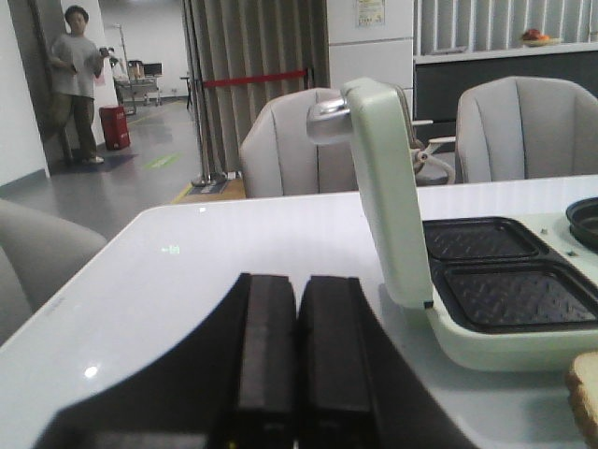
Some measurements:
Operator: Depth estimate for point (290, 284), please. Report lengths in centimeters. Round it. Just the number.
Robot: 11
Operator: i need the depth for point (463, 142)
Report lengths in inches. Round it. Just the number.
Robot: 51
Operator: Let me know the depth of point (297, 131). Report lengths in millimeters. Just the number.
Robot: 1504
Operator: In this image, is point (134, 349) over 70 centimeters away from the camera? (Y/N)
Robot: N
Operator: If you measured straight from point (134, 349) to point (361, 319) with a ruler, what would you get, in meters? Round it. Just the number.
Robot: 0.44
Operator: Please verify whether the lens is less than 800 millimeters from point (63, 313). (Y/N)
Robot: Y
